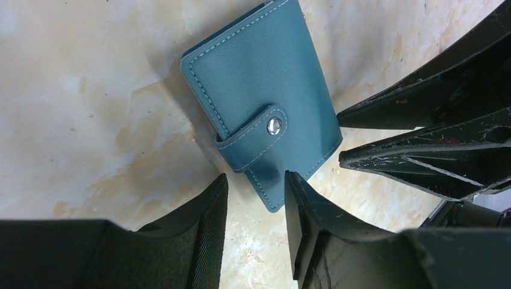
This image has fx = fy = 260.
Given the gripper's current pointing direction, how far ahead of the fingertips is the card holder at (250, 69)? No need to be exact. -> 3 cm.
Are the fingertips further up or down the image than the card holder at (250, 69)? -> Down.
